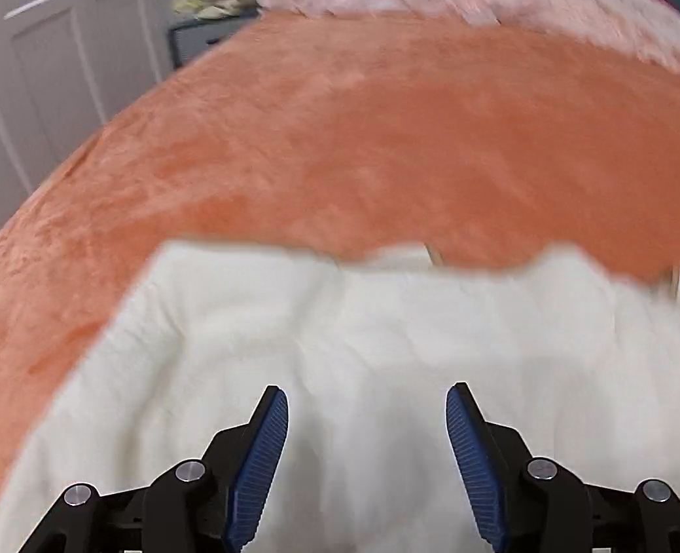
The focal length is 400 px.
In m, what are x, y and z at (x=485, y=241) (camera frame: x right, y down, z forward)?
(0.107, -0.026, 0.282)

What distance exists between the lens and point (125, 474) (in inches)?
4.72

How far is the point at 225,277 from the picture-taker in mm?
195

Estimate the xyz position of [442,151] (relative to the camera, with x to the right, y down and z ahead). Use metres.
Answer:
(0.100, -0.124, 0.378)

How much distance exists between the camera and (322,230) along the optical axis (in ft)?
0.987

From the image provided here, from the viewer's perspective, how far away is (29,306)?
0.856 feet

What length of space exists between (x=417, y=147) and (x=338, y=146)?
0.079 m

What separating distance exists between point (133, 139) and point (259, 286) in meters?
0.394

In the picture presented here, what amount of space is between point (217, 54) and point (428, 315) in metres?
0.794

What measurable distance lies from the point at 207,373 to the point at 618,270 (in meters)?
0.283

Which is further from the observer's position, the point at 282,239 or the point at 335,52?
the point at 335,52

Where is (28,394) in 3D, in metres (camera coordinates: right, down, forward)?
(-0.213, 0.077, 0.204)

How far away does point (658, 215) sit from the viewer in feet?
0.963

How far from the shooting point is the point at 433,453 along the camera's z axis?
13.6 centimetres

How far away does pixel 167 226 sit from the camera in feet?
1.040

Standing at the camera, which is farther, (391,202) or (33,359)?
(391,202)

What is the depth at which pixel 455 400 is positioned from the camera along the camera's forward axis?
0.349 feet

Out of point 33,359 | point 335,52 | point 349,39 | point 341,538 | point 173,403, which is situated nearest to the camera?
point 341,538

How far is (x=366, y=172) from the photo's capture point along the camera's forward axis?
35.5cm

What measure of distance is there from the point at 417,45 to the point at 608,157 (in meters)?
0.487

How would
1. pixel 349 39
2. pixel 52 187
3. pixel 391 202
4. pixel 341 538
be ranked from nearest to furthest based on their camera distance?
pixel 341 538 < pixel 391 202 < pixel 52 187 < pixel 349 39

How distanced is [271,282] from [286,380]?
5.4cm
